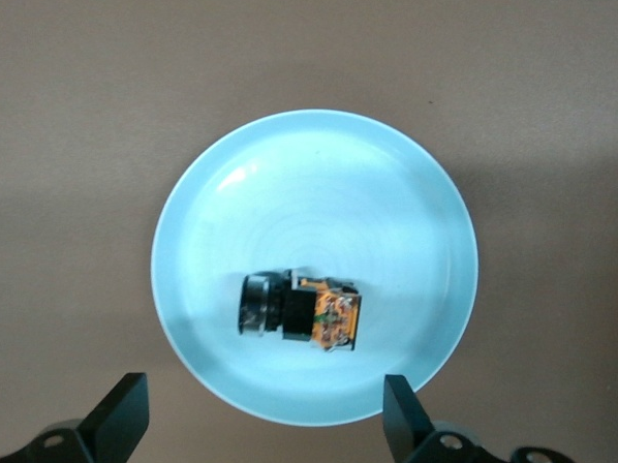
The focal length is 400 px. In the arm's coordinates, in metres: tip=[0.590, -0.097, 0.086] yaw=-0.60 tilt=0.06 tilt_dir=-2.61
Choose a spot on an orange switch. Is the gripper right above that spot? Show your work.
Orange switch: pixel (314, 315)
Where the gripper would land: (277, 326)
Error right in the image ≈ 0.022 m
Error up in the image ≈ 0.015 m
Image right, in the arm's axes = (cos(yaw), sin(yaw)) = (cos(-0.60), sin(-0.60)) = (0.825, -0.565)
Image up, in the arm's axes = (-sin(yaw), cos(yaw)) = (0.565, 0.825)
Move = error right × image right + error up × image up = 0.022 × (0.825, -0.565) + 0.015 × (0.565, 0.825) = (0.027, 0.000) m
New position = tip + move = (0.590, -0.097) + (0.027, 0.000) = (0.617, -0.097) m
Distance to move = √(0.027² + 0.000²) = 0.027 m
Lined up (within 0.02 m)? 0.027 ≥ 0.02, so no
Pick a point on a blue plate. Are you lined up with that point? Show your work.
Blue plate: pixel (412, 201)
Where the gripper would land: (277, 326)
Error right in the image ≈ 0.080 m
Error up in the image ≈ 0.076 m
Image right, in the arm's axes = (cos(yaw), sin(yaw)) = (cos(-0.60), sin(-0.60)) = (0.825, -0.565)
Image up, in the arm's axes = (-sin(yaw), cos(yaw)) = (0.565, 0.825)
Move = error right × image right + error up × image up = 0.080 × (0.825, -0.565) + 0.076 × (0.565, 0.825) = (0.109, 0.017) m
New position = tip + move = (0.590, -0.097) + (0.109, 0.017) = (0.699, -0.080) m
Distance to move = √(0.109² + 0.017²) = 0.110 m
Lined up (within 0.02 m)? 0.110 ≥ 0.02, so no
